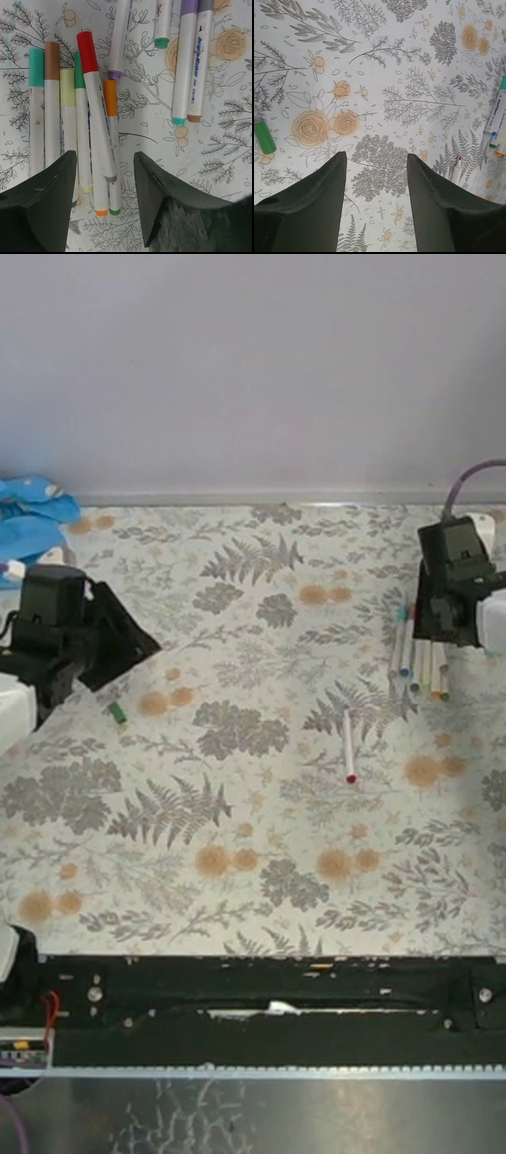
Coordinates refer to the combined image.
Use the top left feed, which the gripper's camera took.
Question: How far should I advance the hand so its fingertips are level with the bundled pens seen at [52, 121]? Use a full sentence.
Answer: Projected onto the approach axis, the distance from the fingertips to the bundled pens seen at [52, 121] comes to 0.045 m.

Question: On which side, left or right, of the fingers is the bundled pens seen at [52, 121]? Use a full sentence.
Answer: To center on the bundled pens seen at [52, 121], the arm must translate left.

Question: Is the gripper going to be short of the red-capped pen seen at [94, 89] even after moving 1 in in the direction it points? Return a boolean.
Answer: True

